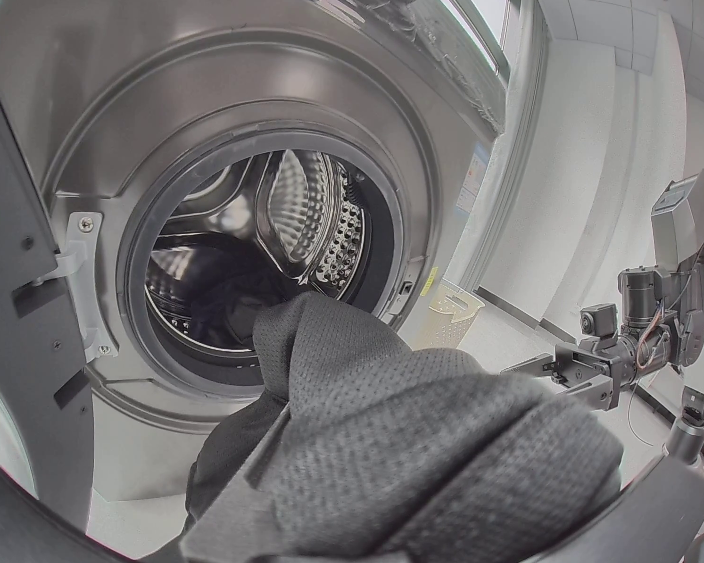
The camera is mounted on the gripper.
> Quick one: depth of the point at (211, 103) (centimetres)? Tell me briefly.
The depth of the point at (211, 103) is 12.2 centimetres.
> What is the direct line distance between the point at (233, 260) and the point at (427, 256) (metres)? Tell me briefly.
A string stretched from the point at (233, 260) to the point at (427, 256) would measure 0.384 metres.
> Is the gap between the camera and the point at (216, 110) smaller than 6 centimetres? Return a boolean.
false
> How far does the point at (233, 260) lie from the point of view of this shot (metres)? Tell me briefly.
The distance between the lens and the point at (233, 260) is 0.480 metres.
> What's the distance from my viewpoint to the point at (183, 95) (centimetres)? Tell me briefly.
The point at (183, 95) sits 10.8 centimetres from the camera.
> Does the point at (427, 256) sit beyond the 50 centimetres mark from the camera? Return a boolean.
false
